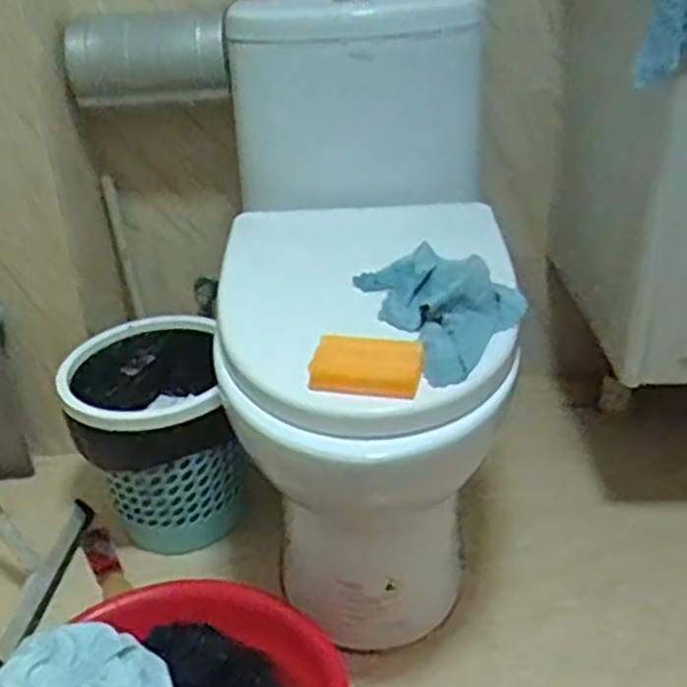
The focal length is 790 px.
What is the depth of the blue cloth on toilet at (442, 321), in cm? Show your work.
Edge pixels: (379, 269), (464, 381)
True size ≈ 15.2 cm
Size in pixels = √((464 - 379)² + (381 - 269)²) = 141 px
Distance = focal length × true size / size in pixels = 790 × 15.2 / 141 = 85.2 cm
